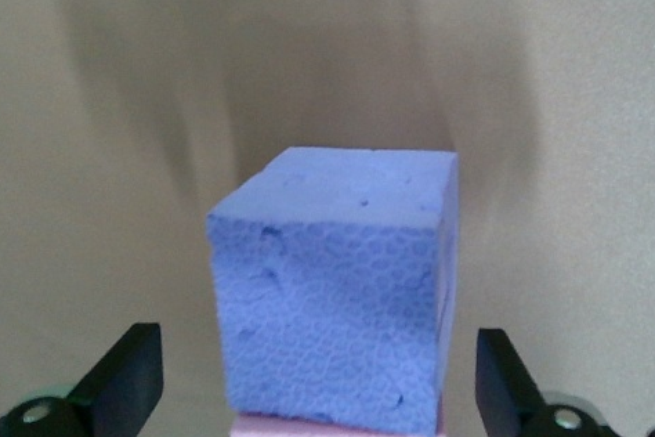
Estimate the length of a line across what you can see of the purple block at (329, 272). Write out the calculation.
Real size ≈ 8.2 cm
Endpoints: (325, 422), (334, 148)
Size in pixels = √((334 − 325)² + (422 − 148)²) = 274 px
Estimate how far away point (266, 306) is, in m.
0.133
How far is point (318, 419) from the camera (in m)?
0.142
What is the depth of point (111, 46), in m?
0.195
